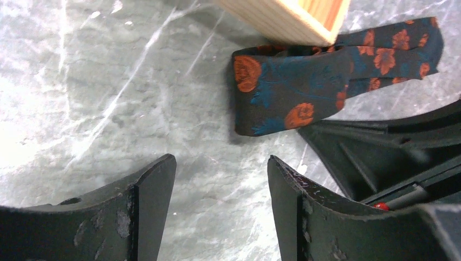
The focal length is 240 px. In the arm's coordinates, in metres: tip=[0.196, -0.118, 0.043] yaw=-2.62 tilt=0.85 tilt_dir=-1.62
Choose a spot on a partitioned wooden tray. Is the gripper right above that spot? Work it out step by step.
Partitioned wooden tray: at (295, 22)
Spot straight below the gripper: (196, 146)
Gap right in the image ≈ 0.048 m
Gap up in the image ≈ 0.085 m
Image right, in the arm's axes = (cos(yaw), sin(yaw)) = (cos(-2.62), sin(-2.62)) = (-0.867, -0.498)
Image up, in the arm's axes = (-sin(yaw), cos(yaw)) = (0.498, -0.867)
Move = gap right × image right + gap up × image up = 0.048 × (-0.867, -0.498) + 0.085 × (0.498, -0.867) = (0.001, -0.098) m
Target = tip + move = (0.196, -0.118) + (0.001, -0.098) = (0.197, -0.216) m
Distance to move = √(0.001² + (-0.098)²) = 0.098 m
Lined up (within 0.02 m)? 0.098 ≥ 0.02, so no
